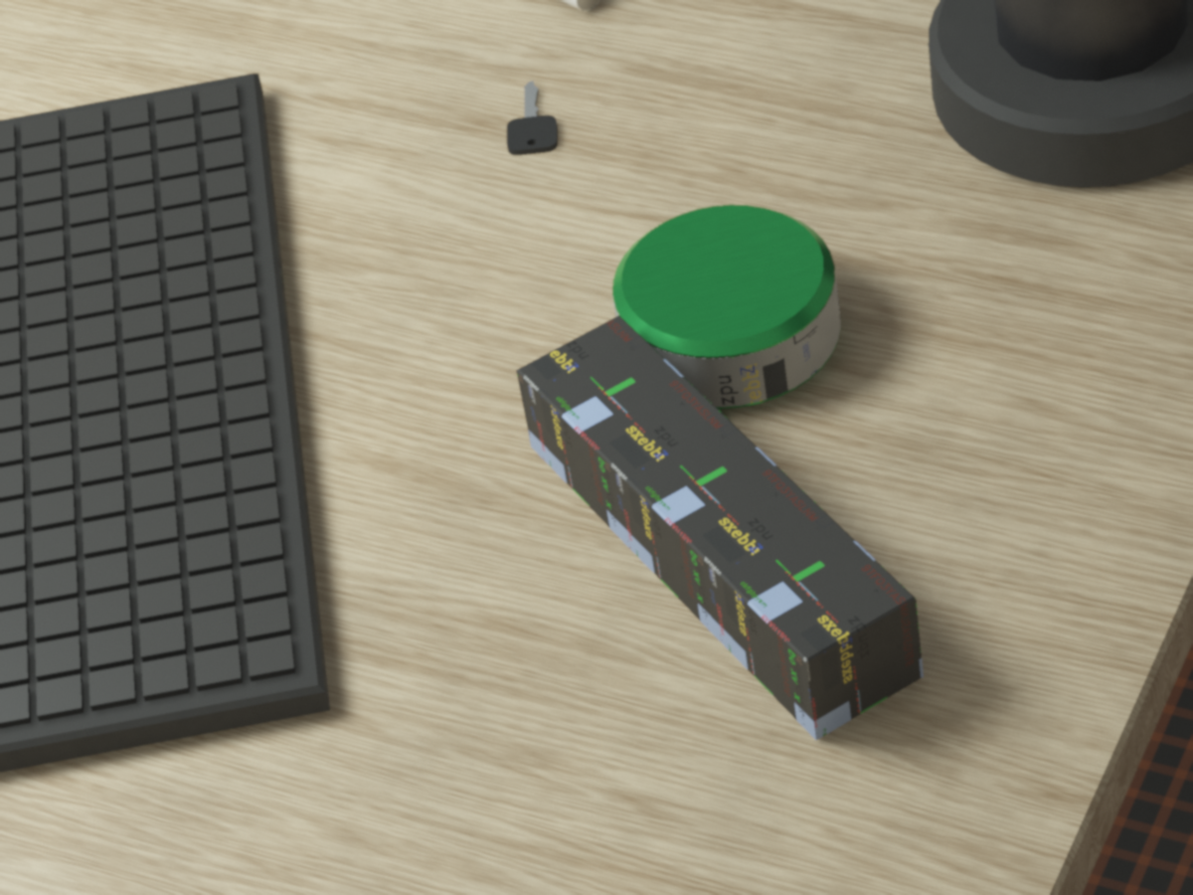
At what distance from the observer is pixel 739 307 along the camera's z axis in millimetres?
1323

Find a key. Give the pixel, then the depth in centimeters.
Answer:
[532, 128], 146.4 centimeters

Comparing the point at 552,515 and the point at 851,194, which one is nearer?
the point at 552,515

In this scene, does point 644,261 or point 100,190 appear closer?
point 644,261

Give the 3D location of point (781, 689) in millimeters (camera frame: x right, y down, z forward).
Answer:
(64, 83, 1219)

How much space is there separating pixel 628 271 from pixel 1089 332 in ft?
0.578

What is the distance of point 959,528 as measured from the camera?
1.277 m

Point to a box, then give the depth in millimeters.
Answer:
(723, 527), 1234 millimeters

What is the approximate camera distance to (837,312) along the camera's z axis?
134.4 centimetres

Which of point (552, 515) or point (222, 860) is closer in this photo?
point (222, 860)

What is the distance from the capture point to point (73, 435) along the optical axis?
1.351 meters

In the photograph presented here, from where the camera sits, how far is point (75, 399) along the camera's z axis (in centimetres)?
136.5

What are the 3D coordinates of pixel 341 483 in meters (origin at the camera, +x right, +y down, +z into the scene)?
(-0.096, 0.014, 1.334)

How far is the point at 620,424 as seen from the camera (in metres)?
1.277

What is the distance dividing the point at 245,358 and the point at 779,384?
208 mm

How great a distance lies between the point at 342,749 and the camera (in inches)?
48.78

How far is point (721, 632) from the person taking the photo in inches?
49.05

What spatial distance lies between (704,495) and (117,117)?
14.57 inches

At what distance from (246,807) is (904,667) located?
23.3 cm
